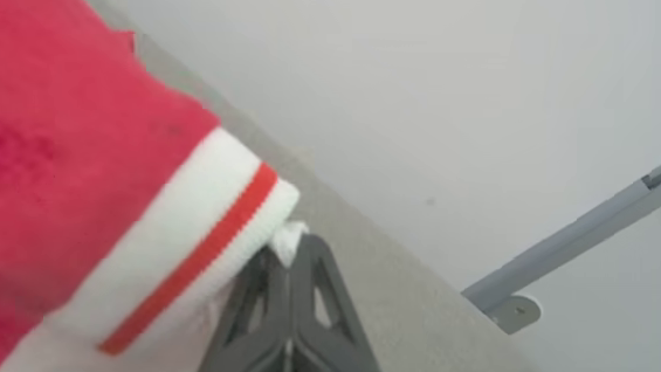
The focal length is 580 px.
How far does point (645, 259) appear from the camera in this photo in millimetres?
625

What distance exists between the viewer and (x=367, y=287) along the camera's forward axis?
41.2cm

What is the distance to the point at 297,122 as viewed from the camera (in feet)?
1.87

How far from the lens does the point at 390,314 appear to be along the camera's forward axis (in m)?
0.41

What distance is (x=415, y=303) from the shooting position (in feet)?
1.43

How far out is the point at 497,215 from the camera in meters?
0.58

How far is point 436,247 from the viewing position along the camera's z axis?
623 millimetres

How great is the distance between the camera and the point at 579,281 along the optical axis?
66.7 centimetres
